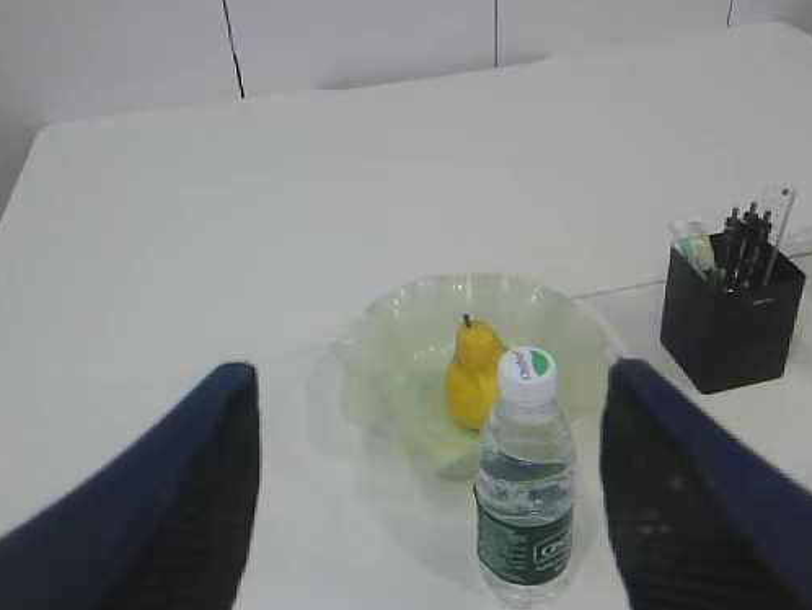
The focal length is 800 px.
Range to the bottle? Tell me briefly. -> Around 0.45m.
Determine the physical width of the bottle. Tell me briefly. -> Around 0.05m across.
